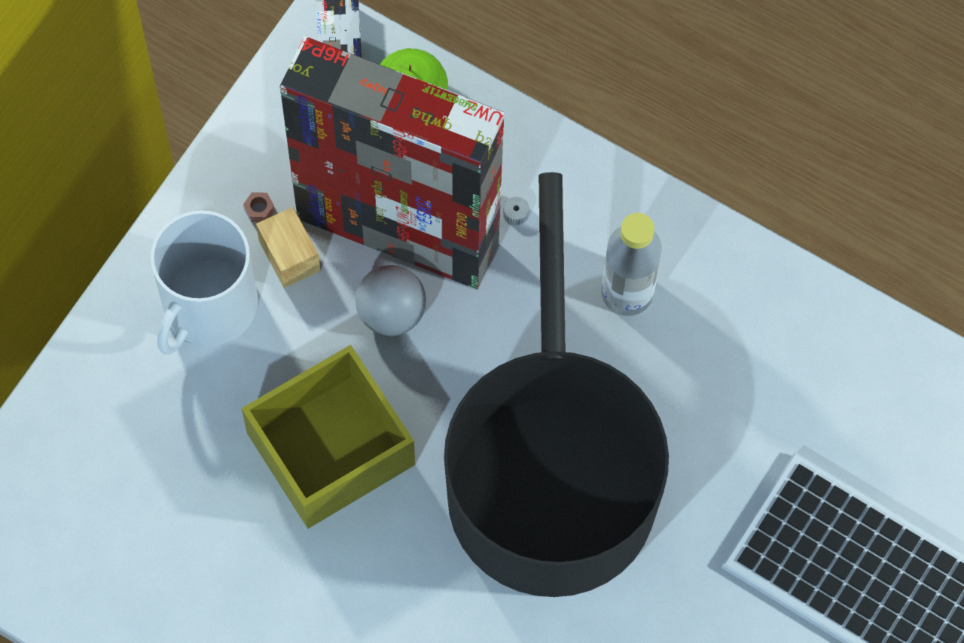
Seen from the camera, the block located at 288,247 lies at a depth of 2.54 metres.
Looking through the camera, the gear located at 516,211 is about 2.59 metres away.
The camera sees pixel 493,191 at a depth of 2.44 metres.
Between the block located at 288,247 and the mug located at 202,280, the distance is 0.09 metres.
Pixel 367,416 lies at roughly 2.53 metres from the camera.
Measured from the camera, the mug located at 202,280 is 2.57 metres away.
